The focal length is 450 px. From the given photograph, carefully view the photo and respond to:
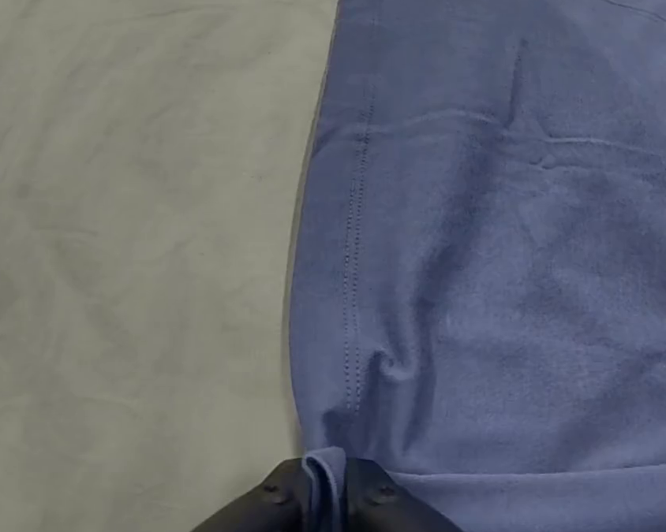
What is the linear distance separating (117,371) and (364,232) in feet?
0.301

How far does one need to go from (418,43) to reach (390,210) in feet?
0.299

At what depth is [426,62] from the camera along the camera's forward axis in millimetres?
177

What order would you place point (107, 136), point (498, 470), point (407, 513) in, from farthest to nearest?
point (107, 136) > point (498, 470) > point (407, 513)

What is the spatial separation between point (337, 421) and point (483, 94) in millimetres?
136

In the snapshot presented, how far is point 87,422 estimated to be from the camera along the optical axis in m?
0.123

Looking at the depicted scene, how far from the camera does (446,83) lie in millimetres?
171

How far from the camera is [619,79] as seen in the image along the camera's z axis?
0.575ft

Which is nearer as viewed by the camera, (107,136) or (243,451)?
(243,451)

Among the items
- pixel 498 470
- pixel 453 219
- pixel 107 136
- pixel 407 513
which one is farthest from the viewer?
pixel 107 136

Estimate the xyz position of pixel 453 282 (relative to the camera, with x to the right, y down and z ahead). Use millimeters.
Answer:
(39, 5, 140)

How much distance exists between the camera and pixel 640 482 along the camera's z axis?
0.112m

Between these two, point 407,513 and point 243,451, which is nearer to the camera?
point 407,513

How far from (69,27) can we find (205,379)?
226mm

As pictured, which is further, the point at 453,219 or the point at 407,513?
the point at 453,219

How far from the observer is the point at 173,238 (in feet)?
0.486

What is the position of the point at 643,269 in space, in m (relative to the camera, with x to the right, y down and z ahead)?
(0.114, 0.001, 0.140)

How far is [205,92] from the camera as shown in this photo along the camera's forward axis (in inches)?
6.92

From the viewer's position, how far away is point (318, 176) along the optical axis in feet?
0.510

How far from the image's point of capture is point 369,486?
90 mm

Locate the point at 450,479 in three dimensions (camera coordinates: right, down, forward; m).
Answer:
(0.035, 0.063, 0.120)

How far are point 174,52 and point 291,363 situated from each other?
6.18 inches
